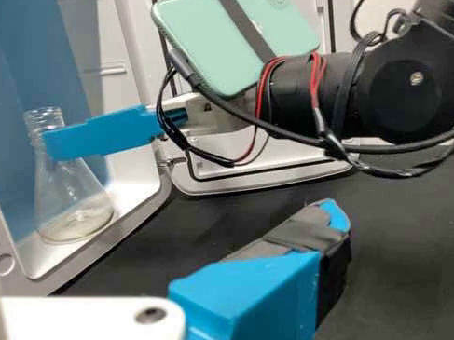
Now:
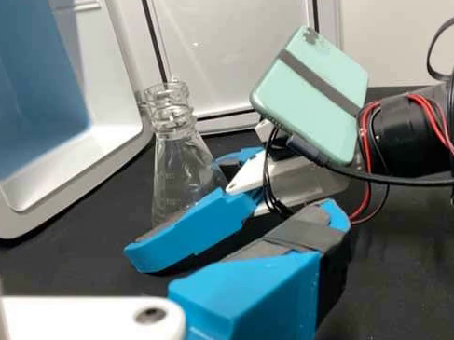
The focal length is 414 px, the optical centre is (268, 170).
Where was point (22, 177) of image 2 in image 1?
[39, 239]
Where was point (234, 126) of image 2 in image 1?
[252, 184]
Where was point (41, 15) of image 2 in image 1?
[68, 77]
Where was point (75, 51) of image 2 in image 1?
[99, 112]
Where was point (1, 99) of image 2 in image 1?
[23, 156]
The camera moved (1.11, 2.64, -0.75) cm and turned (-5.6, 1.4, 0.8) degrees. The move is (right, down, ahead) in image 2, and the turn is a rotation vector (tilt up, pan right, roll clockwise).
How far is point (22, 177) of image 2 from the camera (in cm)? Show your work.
Match in image 1: (39, 239)
Lens distortion: too large to triangulate
Depth by eye ~ 46.9 cm
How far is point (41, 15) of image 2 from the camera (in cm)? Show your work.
Match in image 1: (68, 77)
Lens distortion: too large to triangulate
Depth by eye ~ 52.3 cm
